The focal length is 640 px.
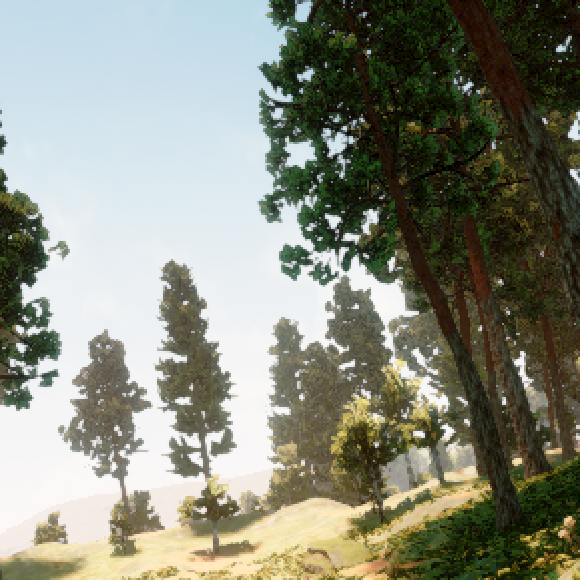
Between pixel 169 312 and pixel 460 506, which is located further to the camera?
pixel 169 312

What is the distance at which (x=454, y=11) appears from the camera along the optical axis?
61.4ft

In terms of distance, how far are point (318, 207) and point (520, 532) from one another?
10.3 m

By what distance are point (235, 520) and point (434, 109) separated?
41162 millimetres

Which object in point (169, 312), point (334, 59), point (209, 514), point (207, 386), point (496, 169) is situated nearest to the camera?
point (334, 59)

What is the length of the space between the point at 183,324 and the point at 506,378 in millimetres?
36890

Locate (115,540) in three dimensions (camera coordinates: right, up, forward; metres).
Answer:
(-12.56, -18.29, 44.92)

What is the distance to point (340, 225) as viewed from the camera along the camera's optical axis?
71.7ft

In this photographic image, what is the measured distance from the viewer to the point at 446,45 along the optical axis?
25.1m

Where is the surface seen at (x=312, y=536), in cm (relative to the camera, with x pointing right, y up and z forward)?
(141, -1557, 3841)

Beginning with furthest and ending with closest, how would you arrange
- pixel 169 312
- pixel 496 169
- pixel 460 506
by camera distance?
1. pixel 169 312
2. pixel 460 506
3. pixel 496 169

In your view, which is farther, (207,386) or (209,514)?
(207,386)

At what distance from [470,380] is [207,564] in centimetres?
2535

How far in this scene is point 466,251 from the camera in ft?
116

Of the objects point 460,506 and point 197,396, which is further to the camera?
point 197,396

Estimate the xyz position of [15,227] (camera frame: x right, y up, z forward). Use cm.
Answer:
(-1140, 235, 2793)

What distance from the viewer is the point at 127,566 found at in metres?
40.5

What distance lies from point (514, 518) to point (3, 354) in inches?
766

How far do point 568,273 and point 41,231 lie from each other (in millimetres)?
20374

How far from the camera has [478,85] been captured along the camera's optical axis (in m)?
31.8

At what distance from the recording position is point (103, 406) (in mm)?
63214

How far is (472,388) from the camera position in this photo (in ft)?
60.7

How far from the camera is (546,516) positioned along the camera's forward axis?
1635 cm
